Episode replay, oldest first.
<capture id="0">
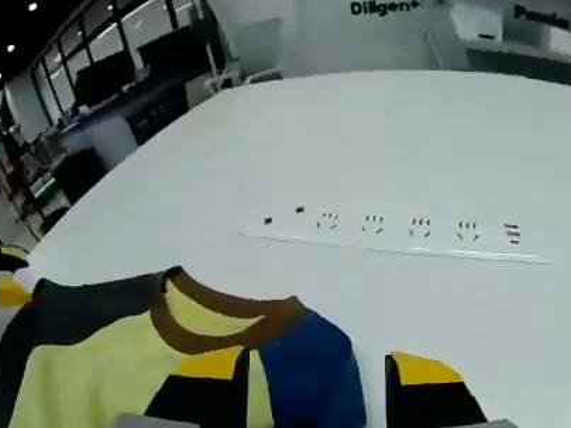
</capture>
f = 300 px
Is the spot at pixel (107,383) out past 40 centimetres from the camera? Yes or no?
No.
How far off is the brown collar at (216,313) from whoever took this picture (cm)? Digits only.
21.6
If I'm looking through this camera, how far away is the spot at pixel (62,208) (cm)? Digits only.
253.5
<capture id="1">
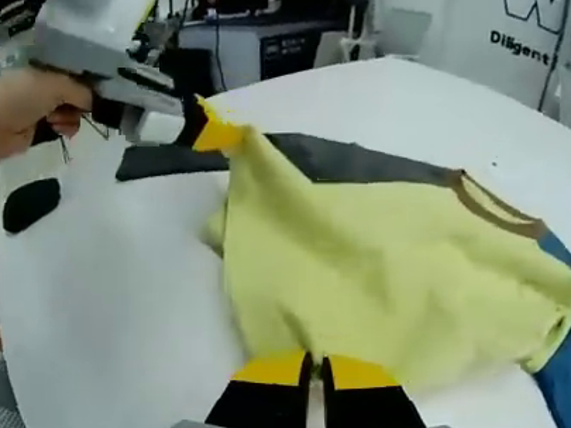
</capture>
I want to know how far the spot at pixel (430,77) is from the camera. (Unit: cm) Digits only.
71.1
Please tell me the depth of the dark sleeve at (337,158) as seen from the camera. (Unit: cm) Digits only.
34.0
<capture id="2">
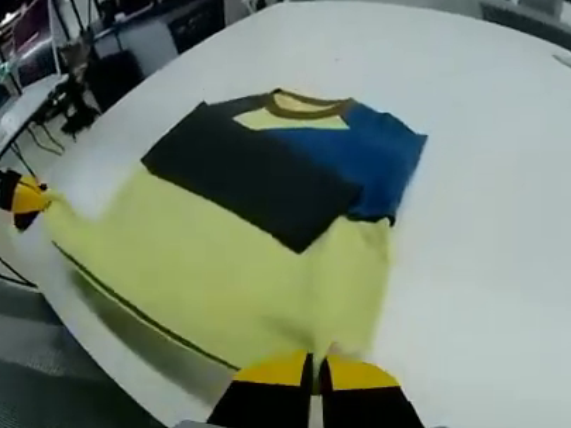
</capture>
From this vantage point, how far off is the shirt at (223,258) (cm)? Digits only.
26.7
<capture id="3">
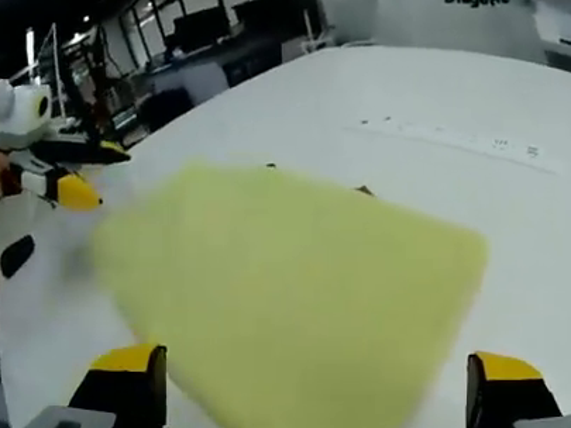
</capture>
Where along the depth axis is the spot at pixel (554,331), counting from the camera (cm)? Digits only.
11.8
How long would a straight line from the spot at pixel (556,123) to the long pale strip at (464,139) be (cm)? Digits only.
19.0
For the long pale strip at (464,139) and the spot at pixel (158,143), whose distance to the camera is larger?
spot at pixel (158,143)
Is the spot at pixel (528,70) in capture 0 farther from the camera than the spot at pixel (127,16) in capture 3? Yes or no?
No.
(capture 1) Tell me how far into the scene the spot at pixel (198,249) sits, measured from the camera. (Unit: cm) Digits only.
24.3
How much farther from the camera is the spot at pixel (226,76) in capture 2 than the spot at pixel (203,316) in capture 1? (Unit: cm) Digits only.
34.3
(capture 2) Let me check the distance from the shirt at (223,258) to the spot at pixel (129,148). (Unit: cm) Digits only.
31.1
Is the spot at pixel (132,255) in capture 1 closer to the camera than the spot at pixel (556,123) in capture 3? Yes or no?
Yes.
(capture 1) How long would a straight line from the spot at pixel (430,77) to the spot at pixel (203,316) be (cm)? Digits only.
83.3
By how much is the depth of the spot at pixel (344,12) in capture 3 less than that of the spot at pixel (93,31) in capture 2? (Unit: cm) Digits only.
36.7
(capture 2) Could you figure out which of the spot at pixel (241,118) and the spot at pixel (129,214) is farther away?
spot at pixel (241,118)
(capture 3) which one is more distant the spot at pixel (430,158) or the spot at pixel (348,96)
spot at pixel (348,96)
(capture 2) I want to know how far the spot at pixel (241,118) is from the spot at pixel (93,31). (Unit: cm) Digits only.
316.9
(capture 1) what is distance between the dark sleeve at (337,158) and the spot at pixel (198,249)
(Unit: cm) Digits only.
19.1
